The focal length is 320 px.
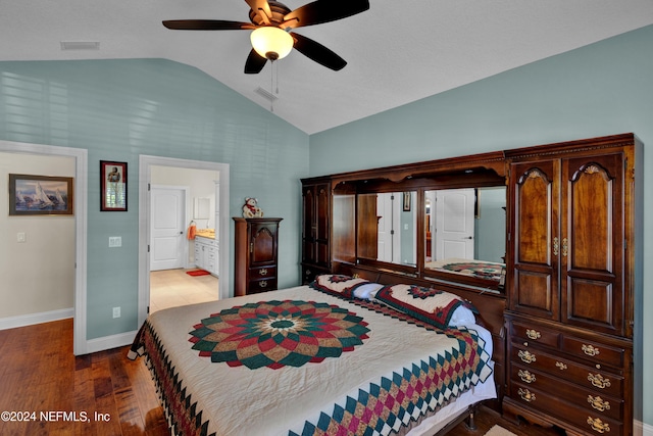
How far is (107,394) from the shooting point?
2.64m

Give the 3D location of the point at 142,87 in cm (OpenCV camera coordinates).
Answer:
(-213, -151, 368)

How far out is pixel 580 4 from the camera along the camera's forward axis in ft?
6.64

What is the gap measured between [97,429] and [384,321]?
217cm

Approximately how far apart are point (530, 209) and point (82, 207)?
13.8ft

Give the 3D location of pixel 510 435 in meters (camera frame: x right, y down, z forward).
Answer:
(1.29, 1.52, 2.22)

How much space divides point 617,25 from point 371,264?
2.90 meters

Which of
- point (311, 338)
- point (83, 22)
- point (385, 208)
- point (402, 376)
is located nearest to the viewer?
point (402, 376)

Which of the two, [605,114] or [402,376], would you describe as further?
[605,114]

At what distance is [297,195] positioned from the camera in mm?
5051

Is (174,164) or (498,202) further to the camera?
(174,164)

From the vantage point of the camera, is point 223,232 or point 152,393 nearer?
point 152,393

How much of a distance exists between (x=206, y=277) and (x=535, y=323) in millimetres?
6190

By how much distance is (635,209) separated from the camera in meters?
1.89

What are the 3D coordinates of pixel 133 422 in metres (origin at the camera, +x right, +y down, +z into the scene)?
(-1.40, 1.48, 2.30)

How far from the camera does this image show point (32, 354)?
10.7ft

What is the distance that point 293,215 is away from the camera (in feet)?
16.4

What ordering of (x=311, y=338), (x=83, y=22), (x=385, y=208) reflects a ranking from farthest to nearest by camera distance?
(x=385, y=208) > (x=83, y=22) > (x=311, y=338)

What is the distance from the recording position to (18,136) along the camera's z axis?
305cm

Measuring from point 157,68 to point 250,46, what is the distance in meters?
1.31

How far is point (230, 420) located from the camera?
51.9 inches

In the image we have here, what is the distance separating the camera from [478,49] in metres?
2.58

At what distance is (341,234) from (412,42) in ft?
7.53
